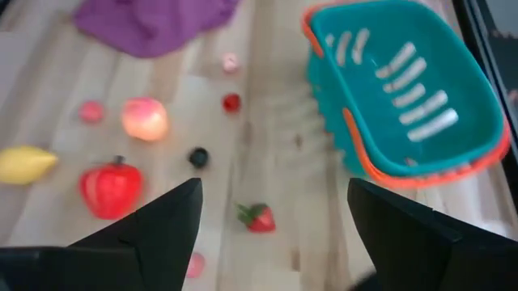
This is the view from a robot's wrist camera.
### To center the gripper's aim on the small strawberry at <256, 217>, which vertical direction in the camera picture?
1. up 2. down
2. down

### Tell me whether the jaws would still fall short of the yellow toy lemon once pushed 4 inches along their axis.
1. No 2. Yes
2. Yes

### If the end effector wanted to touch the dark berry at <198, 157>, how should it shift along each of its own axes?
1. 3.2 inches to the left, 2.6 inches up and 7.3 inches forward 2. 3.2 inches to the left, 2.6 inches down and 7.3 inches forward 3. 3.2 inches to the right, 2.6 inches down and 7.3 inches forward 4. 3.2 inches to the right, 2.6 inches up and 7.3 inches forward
2. 3.2 inches to the left, 2.6 inches down and 7.3 inches forward

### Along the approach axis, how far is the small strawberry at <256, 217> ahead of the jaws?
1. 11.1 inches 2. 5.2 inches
2. 5.2 inches

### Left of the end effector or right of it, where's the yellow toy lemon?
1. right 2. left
2. left

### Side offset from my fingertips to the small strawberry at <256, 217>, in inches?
0.5 inches to the left

